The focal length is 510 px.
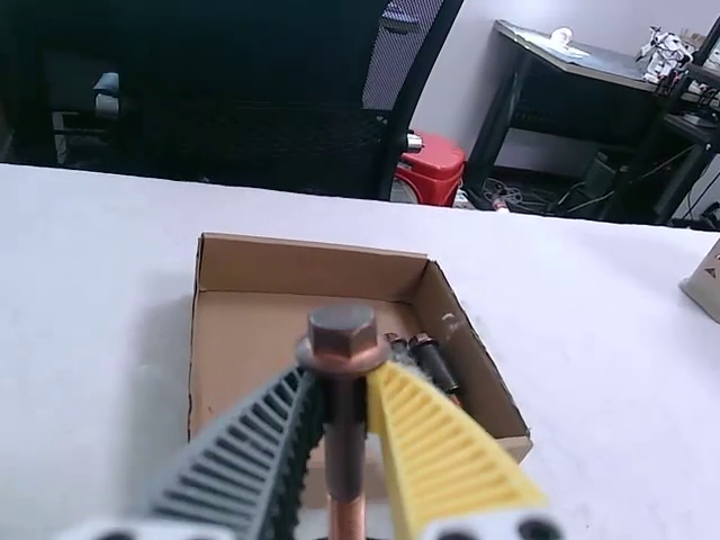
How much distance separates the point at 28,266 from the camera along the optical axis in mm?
322

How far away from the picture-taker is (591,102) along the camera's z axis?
1786 millimetres

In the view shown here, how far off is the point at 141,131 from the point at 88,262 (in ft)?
1.42

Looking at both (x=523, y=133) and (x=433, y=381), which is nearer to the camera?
(x=433, y=381)

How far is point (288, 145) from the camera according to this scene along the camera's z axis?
2.545ft

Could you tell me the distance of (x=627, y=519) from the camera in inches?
10.45

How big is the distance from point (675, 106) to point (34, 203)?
1.61 meters

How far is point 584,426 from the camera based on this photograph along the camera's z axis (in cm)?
31.2

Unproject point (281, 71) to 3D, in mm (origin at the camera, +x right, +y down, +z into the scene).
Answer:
(-111, -275, 706)

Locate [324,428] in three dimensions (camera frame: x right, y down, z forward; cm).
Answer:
(-0.9, 3.8, 12.2)

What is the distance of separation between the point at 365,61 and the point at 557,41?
1.18 meters

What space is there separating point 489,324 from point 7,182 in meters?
0.38

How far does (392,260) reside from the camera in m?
0.35

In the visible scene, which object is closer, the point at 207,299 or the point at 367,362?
the point at 367,362

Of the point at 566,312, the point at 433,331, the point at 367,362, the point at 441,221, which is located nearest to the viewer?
the point at 367,362

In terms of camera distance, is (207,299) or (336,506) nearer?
(336,506)

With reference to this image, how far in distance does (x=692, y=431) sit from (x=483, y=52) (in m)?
1.61

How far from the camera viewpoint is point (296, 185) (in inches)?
32.30

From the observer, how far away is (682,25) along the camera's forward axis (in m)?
1.76

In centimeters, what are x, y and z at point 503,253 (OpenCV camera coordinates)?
(13.0, -1.5, 46.6)

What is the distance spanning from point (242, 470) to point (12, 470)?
18.8 centimetres

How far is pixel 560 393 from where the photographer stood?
1.089ft

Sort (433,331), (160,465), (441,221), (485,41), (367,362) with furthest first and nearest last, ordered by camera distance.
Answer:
(485,41) > (441,221) > (433,331) > (160,465) > (367,362)
